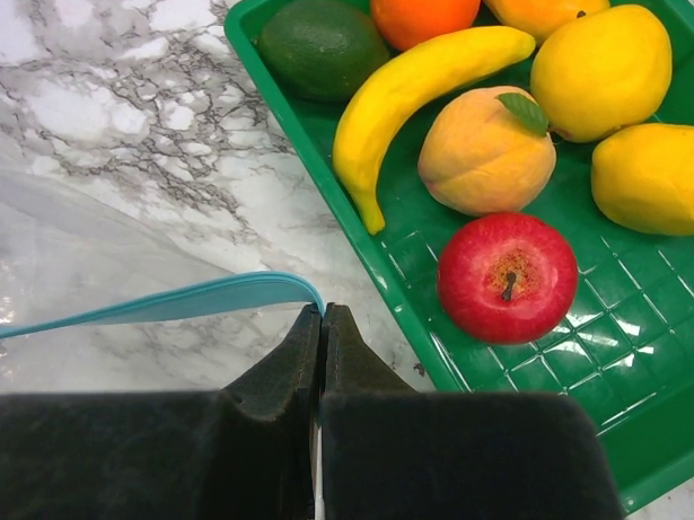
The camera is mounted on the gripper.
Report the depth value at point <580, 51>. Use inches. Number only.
9.9
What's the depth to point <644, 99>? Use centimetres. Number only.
25.1
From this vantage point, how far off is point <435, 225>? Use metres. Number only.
0.310
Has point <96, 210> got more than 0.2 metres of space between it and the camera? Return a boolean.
true
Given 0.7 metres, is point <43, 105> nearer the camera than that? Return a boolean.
true
